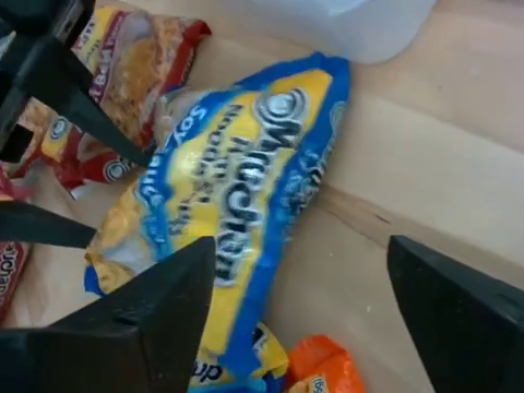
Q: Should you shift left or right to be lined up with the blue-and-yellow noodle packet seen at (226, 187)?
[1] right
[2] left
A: 2
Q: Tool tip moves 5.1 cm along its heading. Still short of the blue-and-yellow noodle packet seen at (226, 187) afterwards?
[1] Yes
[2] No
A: 2
